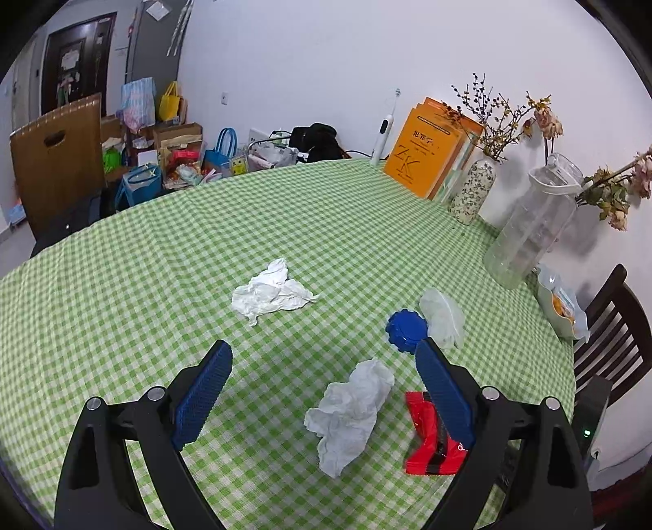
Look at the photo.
Question: Compared to the crumpled white tissue seen at column 350, row 412, how much farther from the lens is the patterned vase seen at column 473, row 191? Tell me briefly.
Answer: 32 cm farther.

Question: distance from camera to the blue ridged cap seen at column 405, row 330? Tell me briefly.
Answer: It's roughly 26 cm from the lens.

Question: Let me know the depth of the spot at column 326, row 184. Tell me briefly.
Answer: Around 49 cm.

Question: The wall stand orange books seen at column 424, row 150 is how far from the camera? Tell me briefly.
Answer: Somewhere near 55 cm.

Question: How much is the distance from the green checked tablecloth seen at column 162, row 285 to the crumpled white tissue seen at column 350, row 412? Tell me briefly.
Answer: They're about 23 cm apart.

Question: Is the spot at column 227, row 95 in excess of 280 cm from the lens? Return a boolean.
Answer: false

